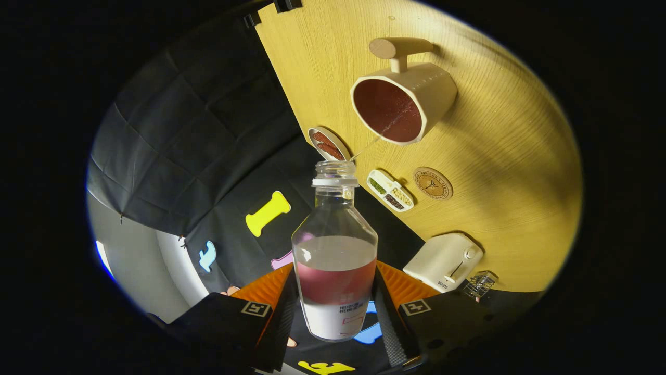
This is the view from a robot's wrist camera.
Operator: Say how much deeper the spot at pixel x=203, y=145 sits than the spot at pixel x=440, y=185.
Robot: 16 inches
Operator: the depth at the spot at pixel x=422, y=289?
Robot: 3 inches
Operator: What's the z-distance of the spot at pixel x=362, y=255 from the camera?
Robot: 4 inches
Operator: How far would I have to move to get from the spot at pixel x=443, y=245 to the spot at pixel x=362, y=255 in a straight line?
Robot: 14 inches
Operator: For the log: distance between the spot at pixel x=397, y=225 and the spot at pixel x=422, y=289?
Robot: 24 inches
Operator: Work out how far the spot at pixel x=200, y=204 is from the camera's viewpoint.
Robot: 36 inches
Operator: how far away is the spot at pixel x=397, y=225 from the camera in this shot
Robot: 26 inches
